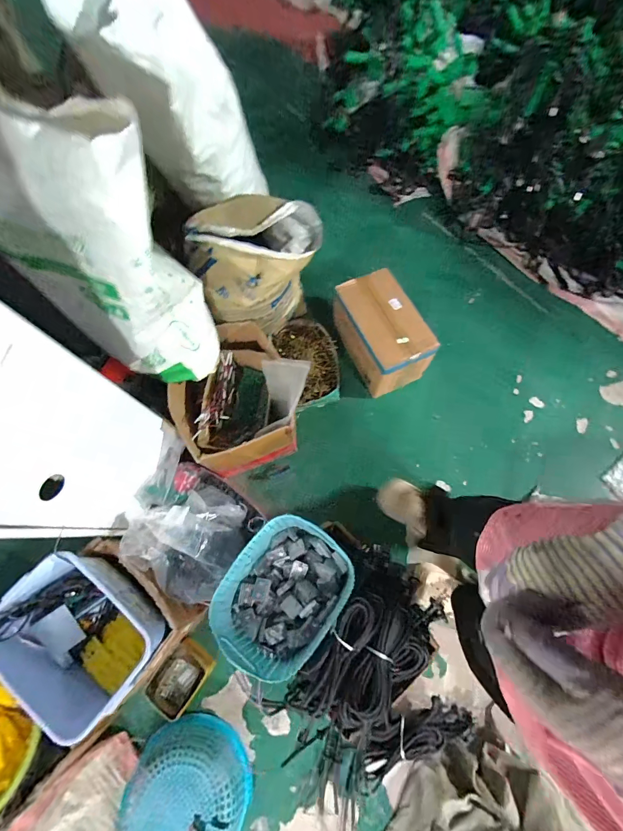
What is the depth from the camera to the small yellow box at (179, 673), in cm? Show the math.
Opposite edges: (202, 647), (156, 710)
Real size across the view ≈ 21.9 cm
Apparent size = √((202 - 156)² + (710 - 647)²) = 78 px
Focal length ≈ 350 px
Distance = focal length · real size / apparent size = 350 · 21.9 / 78 = 98.3 cm
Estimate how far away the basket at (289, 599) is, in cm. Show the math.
Opposite edges: (326, 533), (231, 666)
Real size across the view ≈ 35.4 cm
Apparent size = √((326 - 231)² + (666 - 533)²) = 163 px
Distance = focal length · real size / apparent size = 350 · 35.4 / 163 = 76.0 cm
